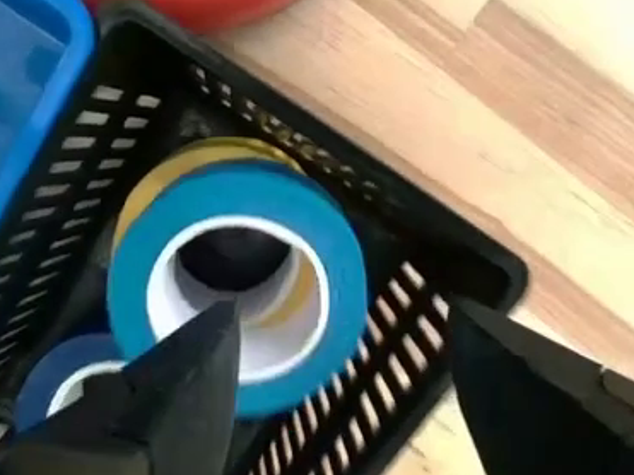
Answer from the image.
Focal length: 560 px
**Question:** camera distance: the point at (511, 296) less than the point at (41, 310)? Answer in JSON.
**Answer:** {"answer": true}

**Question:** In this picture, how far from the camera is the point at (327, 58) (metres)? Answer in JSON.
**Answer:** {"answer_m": 0.161}

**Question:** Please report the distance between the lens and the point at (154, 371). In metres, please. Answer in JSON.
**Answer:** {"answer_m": 0.074}

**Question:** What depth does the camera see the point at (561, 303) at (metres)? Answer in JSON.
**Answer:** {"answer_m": 0.188}

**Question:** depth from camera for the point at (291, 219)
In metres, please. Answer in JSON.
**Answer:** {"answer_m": 0.117}

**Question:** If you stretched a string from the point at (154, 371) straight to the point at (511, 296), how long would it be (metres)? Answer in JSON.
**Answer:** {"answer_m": 0.080}

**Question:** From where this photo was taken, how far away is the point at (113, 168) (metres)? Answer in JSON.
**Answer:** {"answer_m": 0.156}

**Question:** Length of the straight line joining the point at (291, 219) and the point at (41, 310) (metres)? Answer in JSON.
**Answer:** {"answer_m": 0.102}

